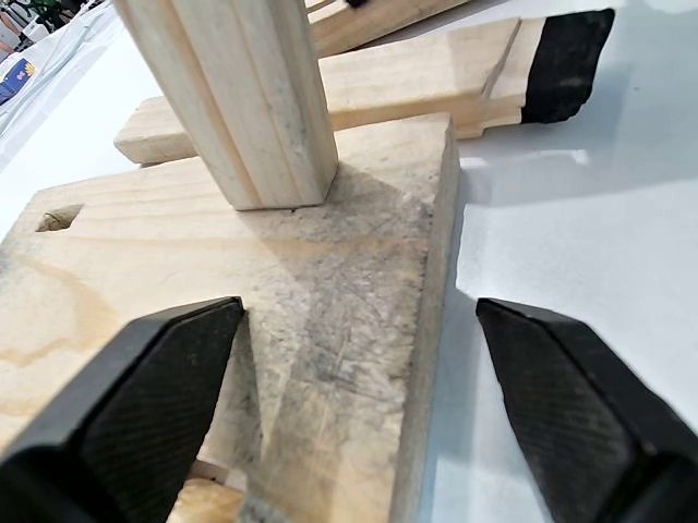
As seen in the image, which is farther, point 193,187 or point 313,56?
point 193,187

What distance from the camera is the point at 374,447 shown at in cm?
6.9

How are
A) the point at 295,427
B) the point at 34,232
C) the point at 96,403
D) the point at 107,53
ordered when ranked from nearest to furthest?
the point at 96,403 → the point at 295,427 → the point at 34,232 → the point at 107,53

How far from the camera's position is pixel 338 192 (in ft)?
0.346

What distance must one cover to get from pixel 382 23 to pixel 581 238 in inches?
6.88

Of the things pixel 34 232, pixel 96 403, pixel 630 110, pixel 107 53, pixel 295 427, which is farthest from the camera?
pixel 107 53

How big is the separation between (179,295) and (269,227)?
1.50 inches

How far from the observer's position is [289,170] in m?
0.097

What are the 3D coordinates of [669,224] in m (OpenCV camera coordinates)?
(0.094, -0.018, 0.099)

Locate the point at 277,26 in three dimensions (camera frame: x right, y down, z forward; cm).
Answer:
(-1.7, -5.6, 7.2)

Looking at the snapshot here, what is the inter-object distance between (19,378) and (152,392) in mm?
96

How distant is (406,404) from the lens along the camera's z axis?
0.234 feet

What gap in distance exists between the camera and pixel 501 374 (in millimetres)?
84

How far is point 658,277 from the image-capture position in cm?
9.3

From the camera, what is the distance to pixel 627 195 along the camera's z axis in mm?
107

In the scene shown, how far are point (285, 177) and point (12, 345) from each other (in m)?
0.124

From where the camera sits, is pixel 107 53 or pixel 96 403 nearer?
pixel 96 403

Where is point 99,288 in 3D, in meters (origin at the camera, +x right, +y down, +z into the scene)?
(-0.094, 0.001, 0.121)

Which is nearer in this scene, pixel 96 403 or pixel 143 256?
pixel 96 403

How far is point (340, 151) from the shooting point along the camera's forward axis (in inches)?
4.50

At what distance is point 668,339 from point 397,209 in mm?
79

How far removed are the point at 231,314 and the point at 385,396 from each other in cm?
4.7

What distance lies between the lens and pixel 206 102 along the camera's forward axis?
8.5 cm
